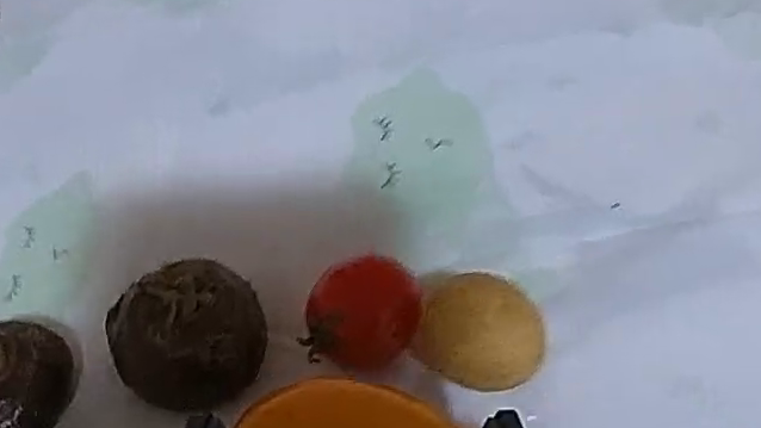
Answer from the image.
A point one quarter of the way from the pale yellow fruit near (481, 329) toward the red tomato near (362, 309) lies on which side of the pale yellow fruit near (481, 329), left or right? left
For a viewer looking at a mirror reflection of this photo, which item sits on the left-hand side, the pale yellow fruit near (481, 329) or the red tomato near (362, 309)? the pale yellow fruit
